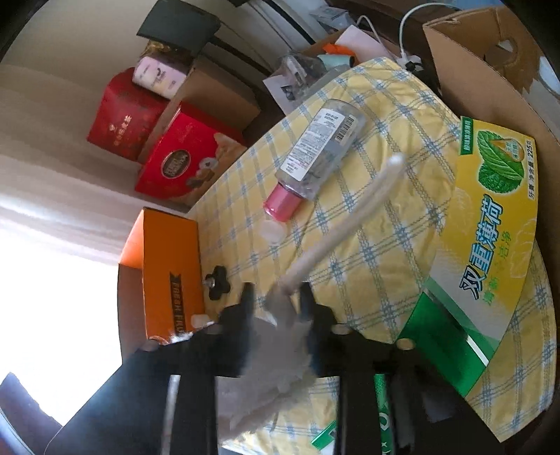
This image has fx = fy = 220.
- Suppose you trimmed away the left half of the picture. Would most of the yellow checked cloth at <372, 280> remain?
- yes
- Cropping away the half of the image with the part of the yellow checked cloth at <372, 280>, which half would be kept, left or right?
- left
